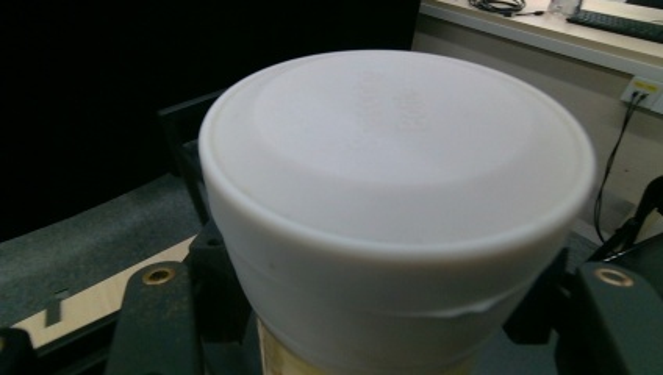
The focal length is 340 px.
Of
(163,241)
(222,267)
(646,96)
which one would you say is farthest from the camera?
(163,241)

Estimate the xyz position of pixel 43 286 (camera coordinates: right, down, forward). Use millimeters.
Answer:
(-1031, 357, 1209)

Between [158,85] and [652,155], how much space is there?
1.676m

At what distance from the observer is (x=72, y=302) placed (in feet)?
1.588

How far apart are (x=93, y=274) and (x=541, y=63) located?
1.866 meters

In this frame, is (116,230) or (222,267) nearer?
(222,267)

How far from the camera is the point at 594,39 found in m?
1.132

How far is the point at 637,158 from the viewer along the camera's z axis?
118.7cm

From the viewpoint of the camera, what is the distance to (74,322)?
461mm

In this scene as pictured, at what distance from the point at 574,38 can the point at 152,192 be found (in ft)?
5.866

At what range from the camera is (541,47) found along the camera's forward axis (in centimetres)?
123.6

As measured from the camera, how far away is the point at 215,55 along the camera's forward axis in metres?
1.148

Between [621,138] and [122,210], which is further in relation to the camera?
[122,210]

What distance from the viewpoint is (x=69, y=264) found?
4.201 ft

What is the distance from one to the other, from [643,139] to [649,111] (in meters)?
0.097

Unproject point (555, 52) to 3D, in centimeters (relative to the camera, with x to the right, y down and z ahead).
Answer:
(81.2, -48.7, 121.7)

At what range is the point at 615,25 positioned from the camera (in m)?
1.186

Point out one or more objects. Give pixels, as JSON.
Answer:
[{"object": "white lid", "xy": [396, 157]}]
